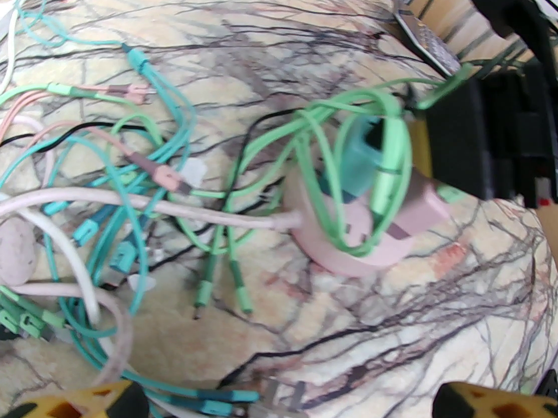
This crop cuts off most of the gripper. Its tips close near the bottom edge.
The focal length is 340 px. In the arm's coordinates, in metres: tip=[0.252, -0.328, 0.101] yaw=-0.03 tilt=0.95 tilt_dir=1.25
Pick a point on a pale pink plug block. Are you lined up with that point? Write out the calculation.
Pale pink plug block: pixel (421, 209)
Going straight down, the gripper lands at: (219, 389)
Gap right in the picture ≈ 0.095 m
Gap up in the picture ≈ 0.094 m
Picture right, in the arm's axes = (cos(yaw), sin(yaw)) = (cos(-0.03), sin(-0.03)) = (1.000, -0.030)
Picture up, in the arm's axes = (-sin(yaw), cos(yaw)) = (0.030, 1.000)
Move = gap right × picture right + gap up × picture up = 0.095 × (1.000, -0.030) + 0.094 × (0.030, 1.000) = (0.098, 0.091) m
New position = tip + move = (0.252, -0.328) + (0.098, 0.091) = (0.350, -0.237) m
Length of the move = √(0.098² + 0.091²) = 0.134 m
Lined up (within 0.02 m)? 0.134 ≥ 0.02, so no
